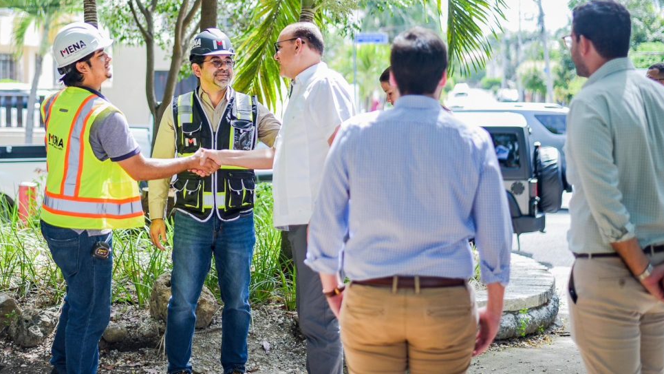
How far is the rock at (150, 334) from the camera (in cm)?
530.5
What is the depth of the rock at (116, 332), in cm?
526.6
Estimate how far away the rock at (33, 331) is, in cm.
535.9
